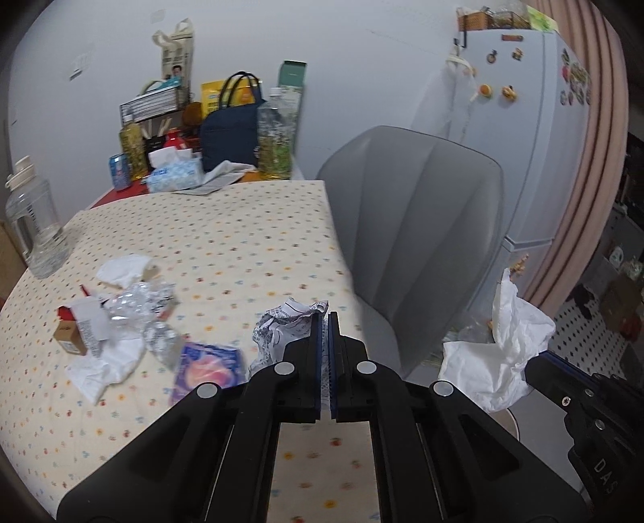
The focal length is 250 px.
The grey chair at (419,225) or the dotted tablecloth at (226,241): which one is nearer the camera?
Of the grey chair at (419,225) and the dotted tablecloth at (226,241), nearest the camera position is the dotted tablecloth.
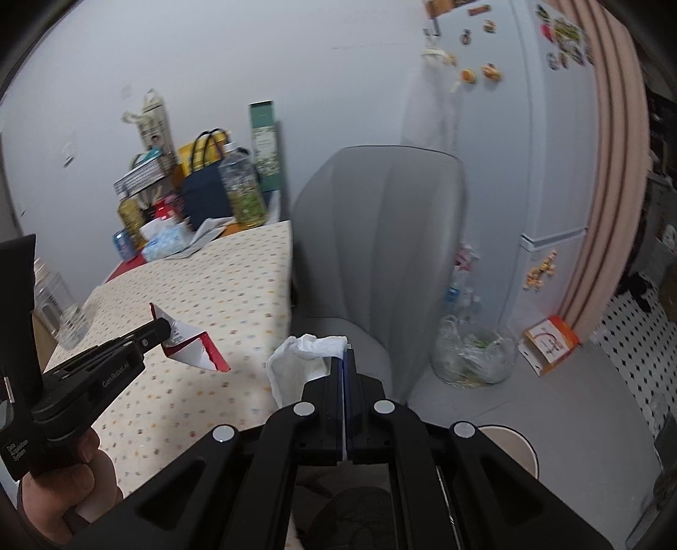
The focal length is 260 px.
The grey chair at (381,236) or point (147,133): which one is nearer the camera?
Of the grey chair at (381,236) and point (147,133), nearest the camera position is the grey chair at (381,236).
